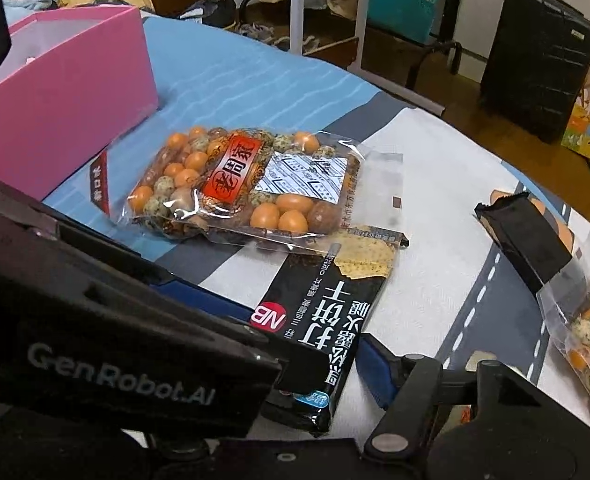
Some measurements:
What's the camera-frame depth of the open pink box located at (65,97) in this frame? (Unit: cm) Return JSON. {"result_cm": 21.0}
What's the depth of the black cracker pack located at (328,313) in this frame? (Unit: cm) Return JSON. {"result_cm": 15.7}
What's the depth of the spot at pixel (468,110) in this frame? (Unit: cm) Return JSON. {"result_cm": 113.1}
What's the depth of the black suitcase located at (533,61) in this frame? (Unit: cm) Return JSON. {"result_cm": 88.9}
